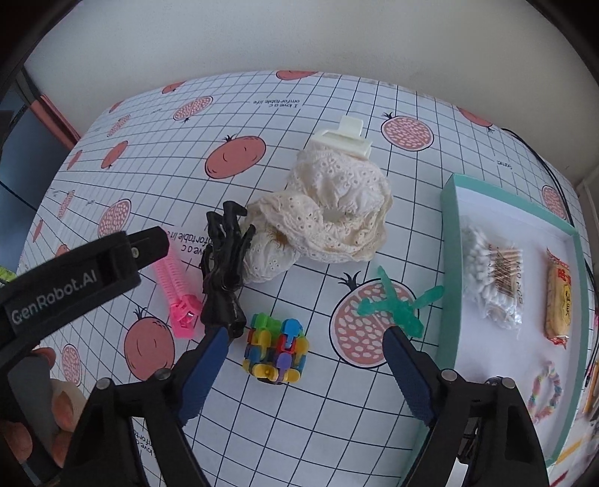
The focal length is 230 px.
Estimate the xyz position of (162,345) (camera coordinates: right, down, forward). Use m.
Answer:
(-0.123, 0.072, 0.167)

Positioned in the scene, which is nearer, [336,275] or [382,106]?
[336,275]

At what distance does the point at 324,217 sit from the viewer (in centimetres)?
14.8

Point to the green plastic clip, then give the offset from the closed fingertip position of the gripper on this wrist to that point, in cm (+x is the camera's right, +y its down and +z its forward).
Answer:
(399, 304), offset (6.8, -0.7, 2.2)

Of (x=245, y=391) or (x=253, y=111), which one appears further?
(x=253, y=111)

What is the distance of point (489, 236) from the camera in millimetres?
161

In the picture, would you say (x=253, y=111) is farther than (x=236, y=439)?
Yes

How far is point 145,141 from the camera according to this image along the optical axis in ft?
0.897

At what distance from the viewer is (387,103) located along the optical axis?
0.236m

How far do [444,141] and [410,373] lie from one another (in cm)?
26.3

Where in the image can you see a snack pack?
(558, 300)

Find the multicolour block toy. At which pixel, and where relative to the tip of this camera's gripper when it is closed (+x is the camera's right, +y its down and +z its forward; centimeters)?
(275, 350), offset (-1.7, 1.5, 0.0)

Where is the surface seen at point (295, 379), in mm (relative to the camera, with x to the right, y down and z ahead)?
(-4, 72, 130)

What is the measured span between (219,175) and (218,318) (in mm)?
152

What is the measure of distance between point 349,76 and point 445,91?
162mm

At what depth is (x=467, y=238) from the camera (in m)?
0.140

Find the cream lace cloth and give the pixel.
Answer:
(330,221)

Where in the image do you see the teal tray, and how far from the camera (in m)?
(447, 262), 0.157 m

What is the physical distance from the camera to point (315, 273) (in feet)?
0.573

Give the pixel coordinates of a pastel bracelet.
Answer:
(545, 392)

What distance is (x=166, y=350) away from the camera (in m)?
0.165

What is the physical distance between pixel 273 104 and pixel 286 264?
23.2cm

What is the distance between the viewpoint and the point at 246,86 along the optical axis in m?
0.283
